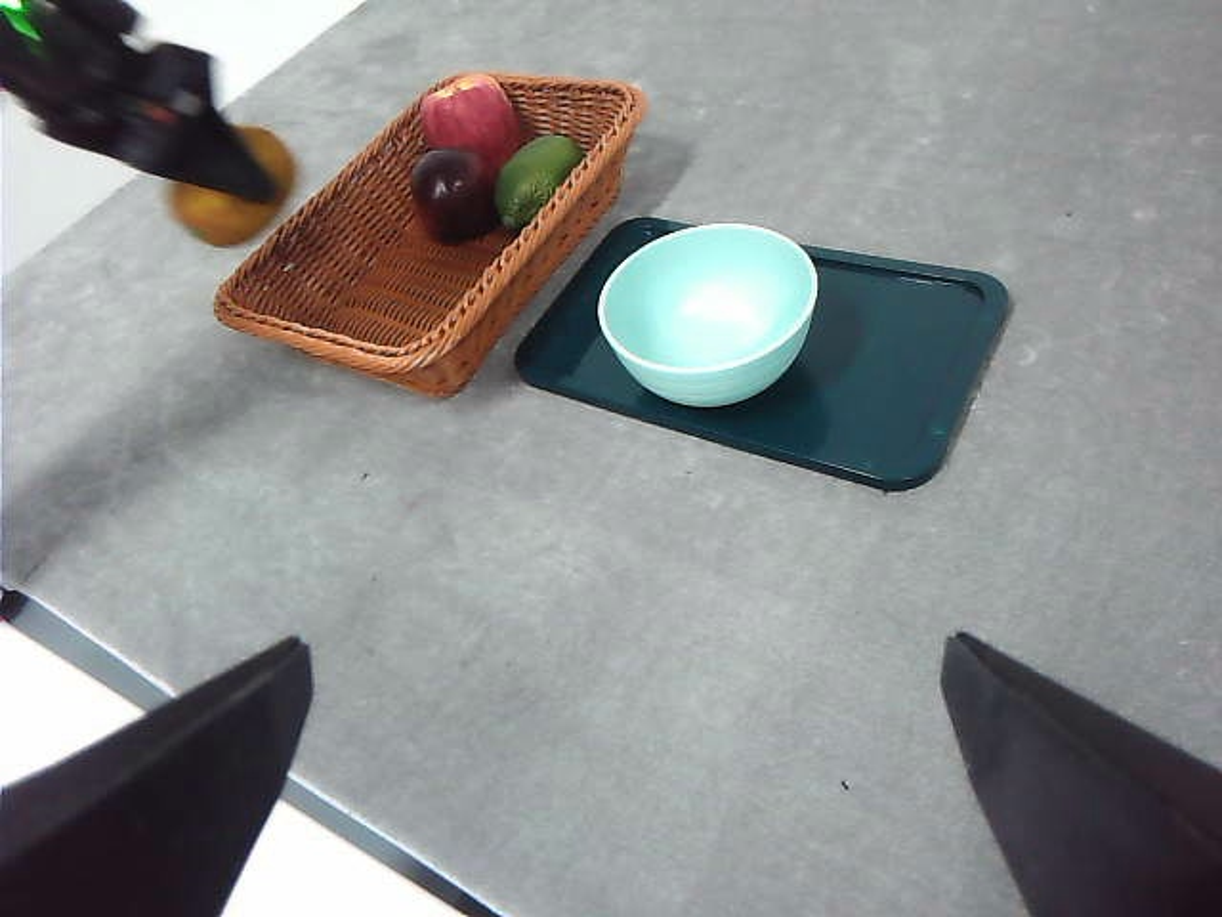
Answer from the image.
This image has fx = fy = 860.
End to end, the green fruit spans about 6.9 cm.
Along the camera's viewing axis, the green fruit is 57.8 cm out.
Width-wise, the green fruit comes in at 3.7 cm.
